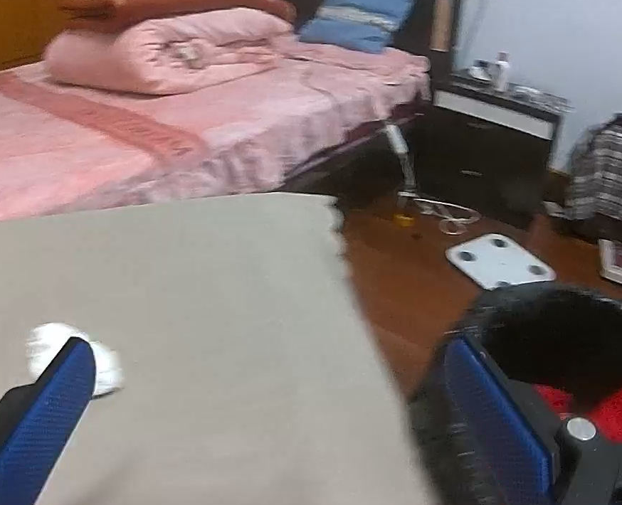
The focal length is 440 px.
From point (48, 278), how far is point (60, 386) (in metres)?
0.366

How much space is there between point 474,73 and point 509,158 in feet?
1.283

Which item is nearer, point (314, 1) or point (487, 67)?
point (487, 67)

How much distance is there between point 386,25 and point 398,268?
3.322 ft

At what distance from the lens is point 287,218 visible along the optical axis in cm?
51.8

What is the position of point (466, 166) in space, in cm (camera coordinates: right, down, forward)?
(58.2, -30.9, 152.8)

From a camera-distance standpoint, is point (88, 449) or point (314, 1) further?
point (314, 1)

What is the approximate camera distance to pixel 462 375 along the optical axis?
0.102 m

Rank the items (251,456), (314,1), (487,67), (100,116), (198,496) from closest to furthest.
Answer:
(198,496), (251,456), (100,116), (487,67), (314,1)

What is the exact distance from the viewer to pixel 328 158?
4.193 ft

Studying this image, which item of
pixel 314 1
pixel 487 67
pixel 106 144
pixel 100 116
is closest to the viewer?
pixel 106 144

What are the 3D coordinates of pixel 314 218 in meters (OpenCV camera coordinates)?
(0.005, -0.041, 0.531)

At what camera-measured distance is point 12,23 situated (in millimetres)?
2229

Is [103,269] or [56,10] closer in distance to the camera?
[103,269]

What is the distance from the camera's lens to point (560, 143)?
5.182 feet

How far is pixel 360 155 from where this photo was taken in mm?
1384

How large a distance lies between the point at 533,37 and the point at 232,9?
1.198 meters

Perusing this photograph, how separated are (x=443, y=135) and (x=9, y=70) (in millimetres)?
1930

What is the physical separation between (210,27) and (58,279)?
1.034 m

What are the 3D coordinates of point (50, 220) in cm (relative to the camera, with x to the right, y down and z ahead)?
(-31.3, -3.3, 45.9)

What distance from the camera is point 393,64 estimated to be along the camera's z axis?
1563 millimetres

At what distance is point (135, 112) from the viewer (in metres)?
0.993

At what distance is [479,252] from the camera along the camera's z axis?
1341mm
